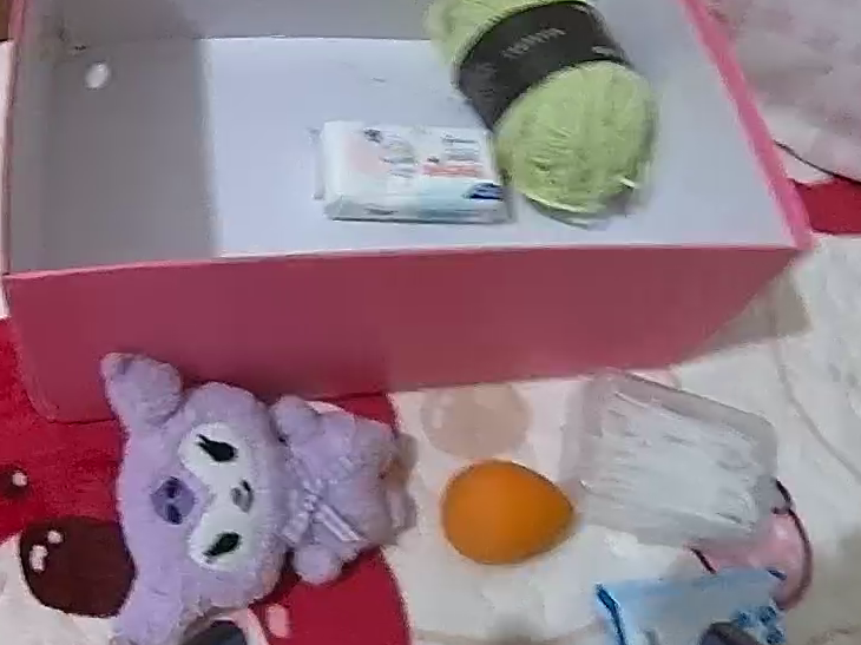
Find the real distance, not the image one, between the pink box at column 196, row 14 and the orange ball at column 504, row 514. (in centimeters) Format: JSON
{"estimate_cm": 27.9}
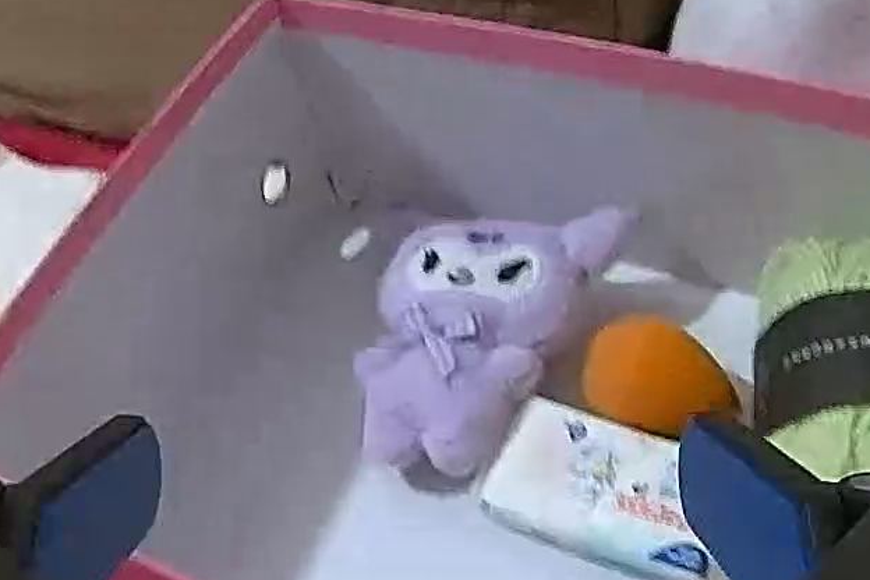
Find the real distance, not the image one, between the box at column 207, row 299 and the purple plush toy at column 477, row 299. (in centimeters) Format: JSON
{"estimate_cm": 10.4}
